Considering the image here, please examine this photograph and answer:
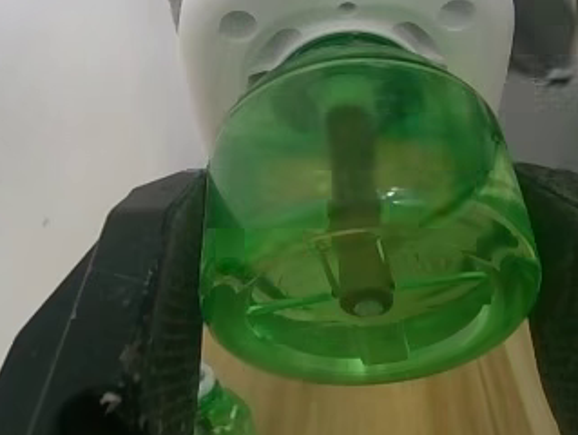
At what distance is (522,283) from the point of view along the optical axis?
8.6cm

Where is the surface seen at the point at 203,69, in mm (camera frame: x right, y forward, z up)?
(-13, 111, 23)

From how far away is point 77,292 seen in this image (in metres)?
0.071

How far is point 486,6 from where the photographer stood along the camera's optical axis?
104mm

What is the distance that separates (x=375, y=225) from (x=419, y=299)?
1.4cm

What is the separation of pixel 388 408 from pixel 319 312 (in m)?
0.280

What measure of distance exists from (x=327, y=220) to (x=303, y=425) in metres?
0.293

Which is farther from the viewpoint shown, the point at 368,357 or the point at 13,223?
the point at 13,223

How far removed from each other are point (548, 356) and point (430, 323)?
15 millimetres

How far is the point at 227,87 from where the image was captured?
0.112m

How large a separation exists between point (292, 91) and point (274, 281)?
2.4 cm

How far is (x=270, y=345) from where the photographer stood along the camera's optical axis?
0.309 feet

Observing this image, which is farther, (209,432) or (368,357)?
(209,432)

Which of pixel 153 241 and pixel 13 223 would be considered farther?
pixel 13 223

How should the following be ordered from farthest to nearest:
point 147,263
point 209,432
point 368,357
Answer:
point 209,432 → point 368,357 → point 147,263

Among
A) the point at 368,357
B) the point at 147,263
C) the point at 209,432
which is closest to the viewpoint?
the point at 147,263

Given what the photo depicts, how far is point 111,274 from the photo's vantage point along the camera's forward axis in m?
0.074

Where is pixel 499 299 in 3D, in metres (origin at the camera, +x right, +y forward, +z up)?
(0.026, 0.088, -0.010)

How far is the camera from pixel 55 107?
0.408m

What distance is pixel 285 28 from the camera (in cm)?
10.5

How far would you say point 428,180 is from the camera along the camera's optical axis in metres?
0.082

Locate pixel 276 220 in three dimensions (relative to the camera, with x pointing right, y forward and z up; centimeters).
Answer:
(-0.1, 8.3, 0.0)

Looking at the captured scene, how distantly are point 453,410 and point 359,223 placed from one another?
0.286 meters
